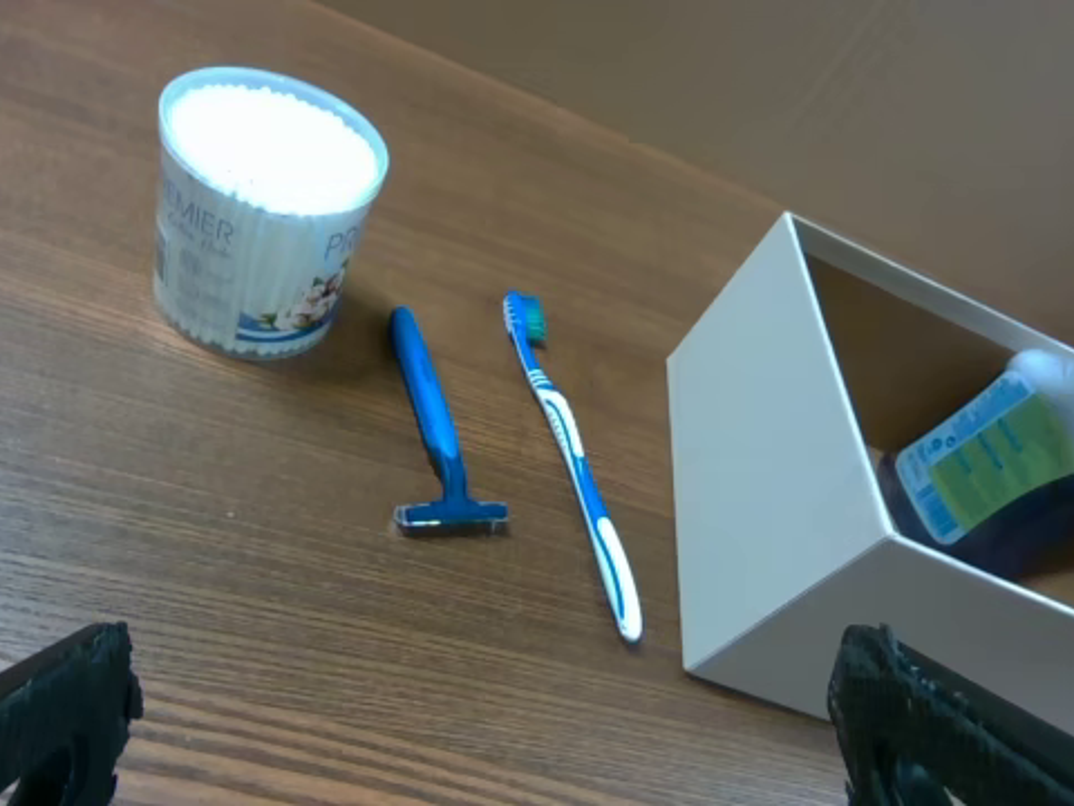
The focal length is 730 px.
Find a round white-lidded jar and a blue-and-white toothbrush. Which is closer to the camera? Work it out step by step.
Round white-lidded jar: at (274, 155), depth: about 25.2 cm
Blue-and-white toothbrush: at (522, 305), depth: about 36.9 cm
Comparison: 25.2 < 36.9
Closer: round white-lidded jar
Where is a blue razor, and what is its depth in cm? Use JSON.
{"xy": [453, 516], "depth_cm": 26.8}
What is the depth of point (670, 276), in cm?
46.3
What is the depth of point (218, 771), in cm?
19.3
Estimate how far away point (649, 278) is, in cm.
45.1
